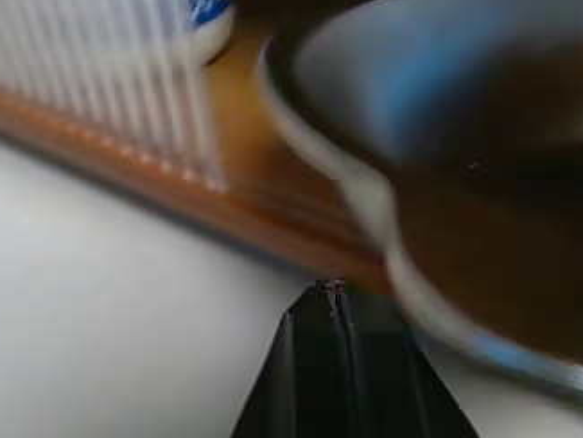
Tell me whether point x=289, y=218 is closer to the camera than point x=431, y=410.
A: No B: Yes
A
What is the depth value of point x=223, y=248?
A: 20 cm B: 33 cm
A
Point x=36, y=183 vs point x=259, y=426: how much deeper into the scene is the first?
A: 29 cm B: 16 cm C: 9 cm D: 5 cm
B
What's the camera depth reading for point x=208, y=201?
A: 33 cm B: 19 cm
B
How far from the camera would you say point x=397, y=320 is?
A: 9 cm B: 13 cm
A
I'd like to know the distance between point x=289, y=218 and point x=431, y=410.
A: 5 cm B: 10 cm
B
